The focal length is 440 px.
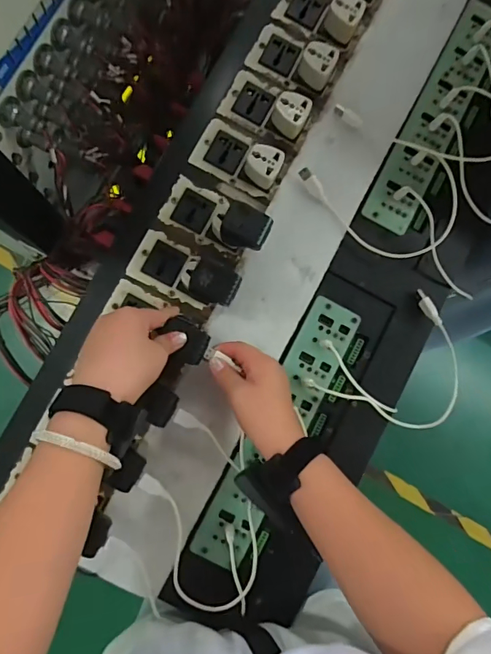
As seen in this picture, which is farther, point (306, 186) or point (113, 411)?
point (306, 186)

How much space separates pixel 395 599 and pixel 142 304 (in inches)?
14.41

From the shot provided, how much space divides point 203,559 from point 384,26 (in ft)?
2.206

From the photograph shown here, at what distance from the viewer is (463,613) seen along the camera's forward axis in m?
0.322

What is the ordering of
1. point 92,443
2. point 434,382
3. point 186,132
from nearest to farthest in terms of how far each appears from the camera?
1. point 92,443
2. point 186,132
3. point 434,382

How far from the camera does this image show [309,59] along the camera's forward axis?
19.85 inches

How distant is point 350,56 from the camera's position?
541 millimetres

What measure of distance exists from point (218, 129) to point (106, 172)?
0.159 meters

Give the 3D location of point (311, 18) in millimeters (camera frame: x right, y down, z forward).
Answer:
(81, -379, 538)

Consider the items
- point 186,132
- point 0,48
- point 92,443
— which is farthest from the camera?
point 186,132

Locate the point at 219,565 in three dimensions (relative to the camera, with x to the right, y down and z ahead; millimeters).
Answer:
(-29, 265, 487)

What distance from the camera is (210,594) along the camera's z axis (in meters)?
0.480

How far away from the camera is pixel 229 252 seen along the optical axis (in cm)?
51.2

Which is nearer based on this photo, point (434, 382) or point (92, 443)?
point (92, 443)

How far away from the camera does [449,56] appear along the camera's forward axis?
1.812 ft

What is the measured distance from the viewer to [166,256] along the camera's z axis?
19.72 inches

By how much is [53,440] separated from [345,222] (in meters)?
0.382

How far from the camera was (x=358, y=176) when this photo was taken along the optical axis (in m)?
0.528

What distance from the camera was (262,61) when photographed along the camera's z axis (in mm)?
530

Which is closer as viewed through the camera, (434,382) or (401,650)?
(401,650)

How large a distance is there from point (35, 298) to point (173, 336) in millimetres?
203

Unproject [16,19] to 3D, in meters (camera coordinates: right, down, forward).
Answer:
(-0.214, -0.287, 0.408)

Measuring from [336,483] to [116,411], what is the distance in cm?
20.1
